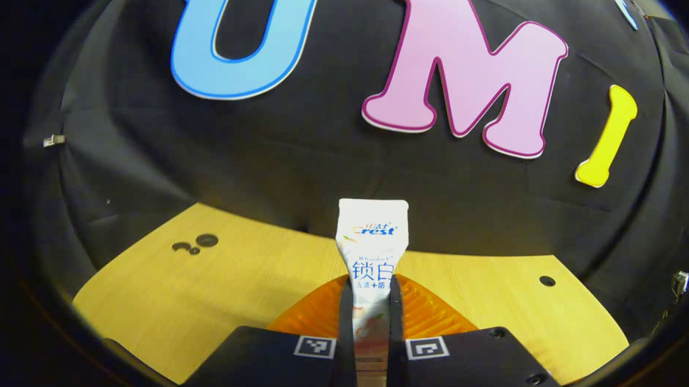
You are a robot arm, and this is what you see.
Measured from the camera, the wooden desktop at (249, 278) is 0.380 m away.
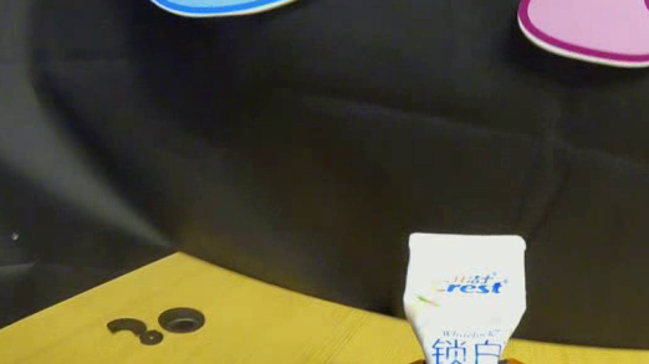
Measured from the camera, the toothpaste at (464, 313) is 0.122 m away.
